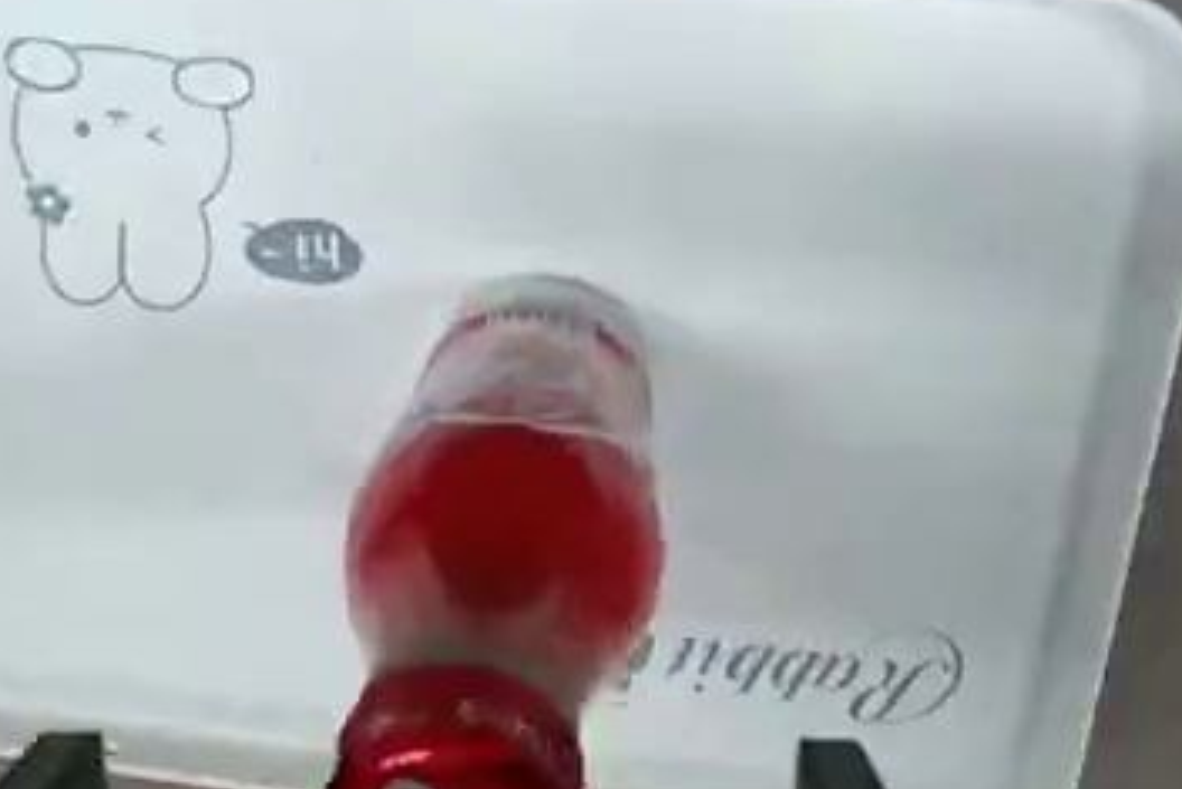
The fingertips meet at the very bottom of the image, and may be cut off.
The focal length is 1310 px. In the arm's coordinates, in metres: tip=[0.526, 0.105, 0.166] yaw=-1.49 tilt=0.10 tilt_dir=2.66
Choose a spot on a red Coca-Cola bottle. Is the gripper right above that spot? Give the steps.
Red Coca-Cola bottle: pixel (471, 595)
Going straight down, the gripper lands at: (457, 766)
Gap right in the picture ≈ 0.000 m
Gap up in the picture ≈ 0.015 m
Picture right, in the arm's axes = (cos(yaw), sin(yaw)) = (cos(-1.49), sin(-1.49)) = (0.081, -0.997)
Picture up, in the arm's axes = (-sin(yaw), cos(yaw)) = (0.997, 0.081)
Move = gap right × picture right + gap up × picture up = 0.000 × (0.081, -0.997) + 0.015 × (0.997, 0.081) = (0.015, 0.001) m
New position = tip + move = (0.526, 0.105) + (0.015, 0.001) = (0.541, 0.106) m
Length of the move = √(0.015² + 0.001²) = 0.015 m
Lined up (within 0.02 m)? 0.015 < 0.02, so yes
